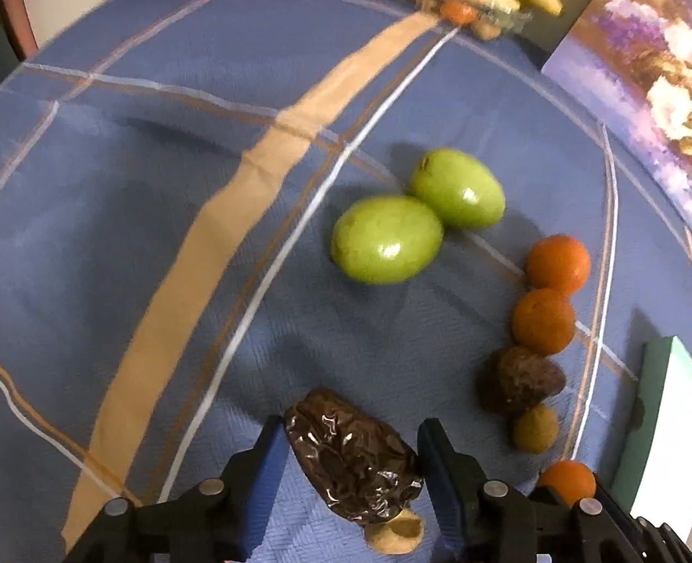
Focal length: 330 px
Input: how far away is the wrinkled dark date at [352, 464] from the blue-clothed bench at [128, 226]
Give it in cm.
Output: 13.8cm
Input: Give me the depth of the blue-clothed bench at [128, 226]. Give it in cm.
Output: 12.9cm
Input: ok so the surface at [474, 270] and the wrinkled dark date at [352, 464], which one is further away from the camera in this shot
Output: the surface at [474, 270]
Input: Quick one: how much further out is the surface at [417, 292] than the surface at [331, 476] (cm)?
Output: 5.3cm
Input: Farther one, the surface at [240, 374] or the surface at [181, 135]?
Output: the surface at [181, 135]
Input: Tell me which of the surface at [599, 395] and the surface at [406, 270] is more distant from the lens.
Output: the surface at [599, 395]
Input: Could you work out the distance between the surface at [331, 476] and the surface at [240, 374] (cm)?
Output: 5.2cm
